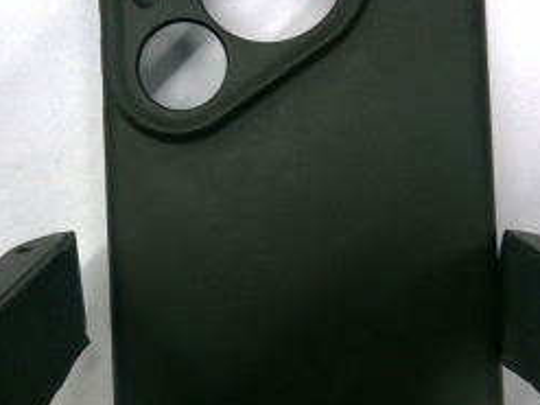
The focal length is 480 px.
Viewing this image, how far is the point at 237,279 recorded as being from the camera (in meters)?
0.09

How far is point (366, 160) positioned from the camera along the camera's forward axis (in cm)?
8.5

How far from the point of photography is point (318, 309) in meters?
0.09

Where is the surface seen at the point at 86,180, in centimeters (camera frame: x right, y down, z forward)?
(-4.1, -0.5, 10.5)

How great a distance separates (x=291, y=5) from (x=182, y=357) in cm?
7.8

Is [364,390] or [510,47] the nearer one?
[364,390]

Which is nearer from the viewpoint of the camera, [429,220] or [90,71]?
[429,220]

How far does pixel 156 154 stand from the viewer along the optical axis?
0.09m

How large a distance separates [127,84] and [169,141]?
0.74 inches

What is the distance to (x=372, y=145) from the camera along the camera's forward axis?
85 millimetres

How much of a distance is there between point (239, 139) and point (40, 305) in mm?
43

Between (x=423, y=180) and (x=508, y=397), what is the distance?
53 millimetres

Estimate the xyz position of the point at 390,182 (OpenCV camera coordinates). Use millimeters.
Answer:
(21, -3, 85)

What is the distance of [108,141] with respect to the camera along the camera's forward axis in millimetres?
95

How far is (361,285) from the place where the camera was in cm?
8.5

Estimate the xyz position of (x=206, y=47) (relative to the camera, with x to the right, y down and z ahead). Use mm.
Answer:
(-14, -33, 102)

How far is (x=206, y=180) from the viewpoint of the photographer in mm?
86

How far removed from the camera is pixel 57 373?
0.246 ft

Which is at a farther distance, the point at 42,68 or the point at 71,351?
the point at 42,68

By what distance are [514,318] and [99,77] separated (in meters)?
0.10

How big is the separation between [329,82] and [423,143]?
0.065ft
